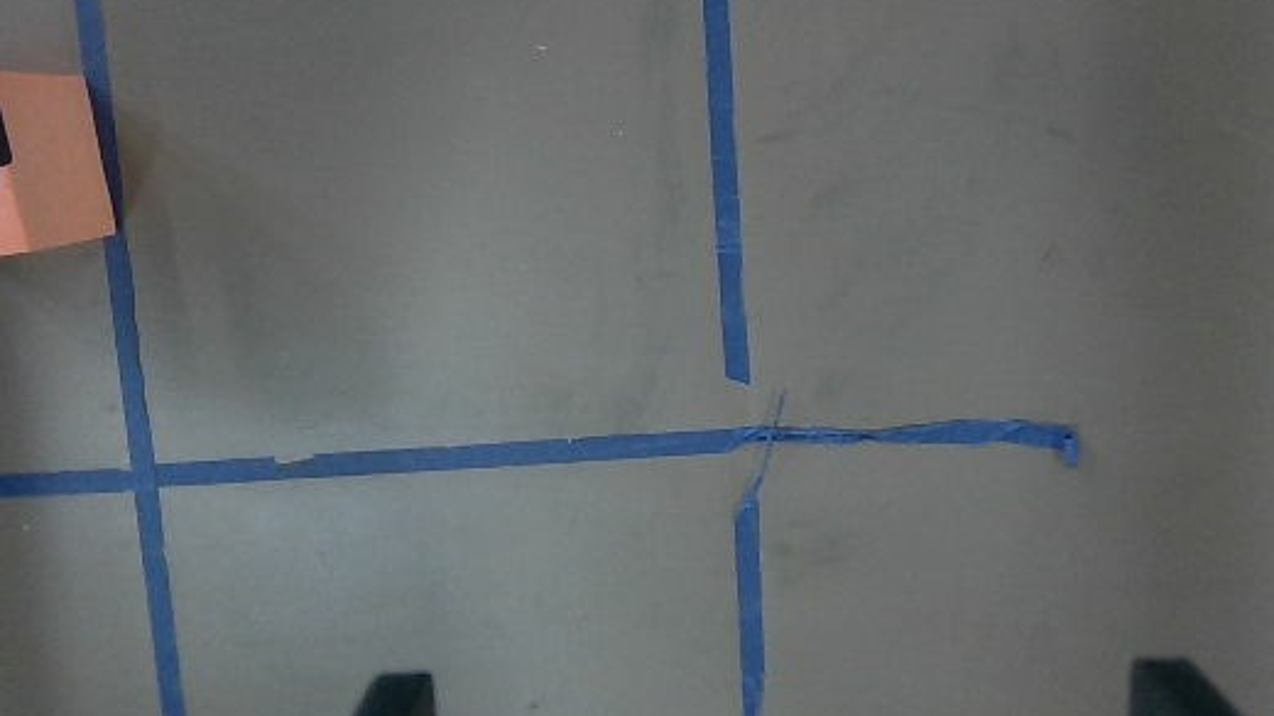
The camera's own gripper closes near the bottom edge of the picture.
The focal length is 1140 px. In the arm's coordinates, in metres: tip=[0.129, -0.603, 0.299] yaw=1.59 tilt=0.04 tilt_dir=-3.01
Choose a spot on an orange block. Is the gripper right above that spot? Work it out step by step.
Orange block: at (52, 197)
Where the gripper would land: (731, 380)
Gap right in the picture ≈ -0.248 m
Gap up in the picture ≈ 0.078 m
Picture right, in the arm's axes = (cos(yaw), sin(yaw)) = (cos(1.59), sin(1.59)) = (-0.019, 1.000)
Picture up, in the arm's axes = (-sin(yaw), cos(yaw)) = (-1.000, -0.019)
Move = gap right · picture right + gap up · picture up = -0.248 · (-0.019, 1.000) + 0.078 · (-1.000, -0.019) = (-0.073, -0.249) m
Target = tip + move = (0.129, -0.603) + (-0.073, -0.249) = (0.056, -0.852) m
Distance to move = √((-0.073)² + (-0.249)²) = 0.259 m
Lined up (within 0.02 m)? 0.259 ≥ 0.02, so no
